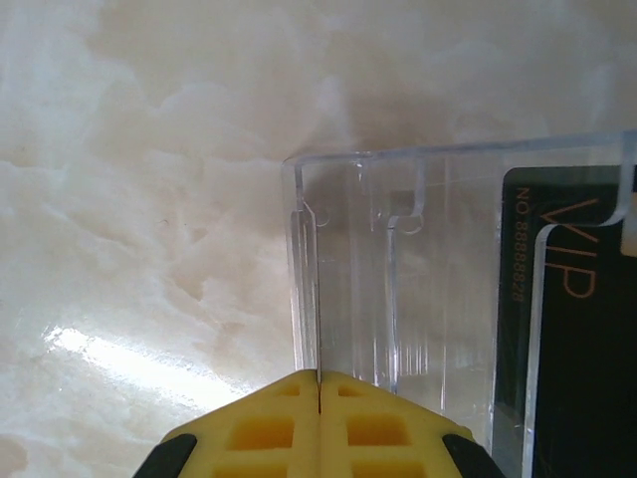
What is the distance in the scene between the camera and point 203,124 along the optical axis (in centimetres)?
12.5

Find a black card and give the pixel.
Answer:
[587, 329]

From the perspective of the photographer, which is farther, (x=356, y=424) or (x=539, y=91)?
(x=539, y=91)

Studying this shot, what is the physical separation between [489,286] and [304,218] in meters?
0.069

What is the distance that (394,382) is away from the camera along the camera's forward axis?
0.473 feet

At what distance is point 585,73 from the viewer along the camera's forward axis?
0.125 meters

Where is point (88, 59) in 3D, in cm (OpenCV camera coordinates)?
(-7.2, -5.7, 12.1)

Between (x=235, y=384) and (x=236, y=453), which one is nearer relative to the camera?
(x=236, y=453)

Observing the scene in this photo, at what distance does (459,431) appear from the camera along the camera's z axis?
0.210 feet

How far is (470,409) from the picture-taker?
14.7 cm

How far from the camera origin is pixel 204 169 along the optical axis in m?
0.128

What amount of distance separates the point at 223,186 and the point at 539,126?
0.347 ft

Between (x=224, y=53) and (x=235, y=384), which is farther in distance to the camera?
(x=235, y=384)

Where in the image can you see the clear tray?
(398, 250)

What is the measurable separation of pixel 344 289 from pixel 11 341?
0.395ft

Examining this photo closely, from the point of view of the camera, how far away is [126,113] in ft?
0.406

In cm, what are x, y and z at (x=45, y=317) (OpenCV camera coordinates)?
(-9.7, 2.6, 13.7)

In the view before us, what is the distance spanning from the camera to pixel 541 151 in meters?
0.129

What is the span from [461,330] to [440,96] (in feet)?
0.266
